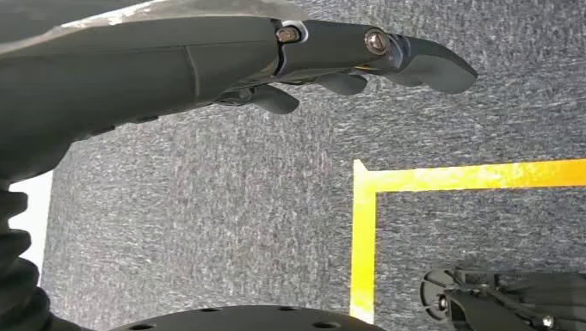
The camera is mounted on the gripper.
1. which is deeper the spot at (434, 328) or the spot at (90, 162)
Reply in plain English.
From the camera's viewpoint, the farther of the spot at (434, 328) and the spot at (90, 162) is the spot at (90, 162).
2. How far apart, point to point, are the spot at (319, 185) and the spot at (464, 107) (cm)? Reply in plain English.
From the spot at (319, 185) to the spot at (464, 107) it is 39.4 centimetres.
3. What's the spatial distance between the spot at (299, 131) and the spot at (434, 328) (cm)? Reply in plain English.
Going straight from the spot at (299, 131) to the spot at (434, 328) covers 60.4 centimetres.
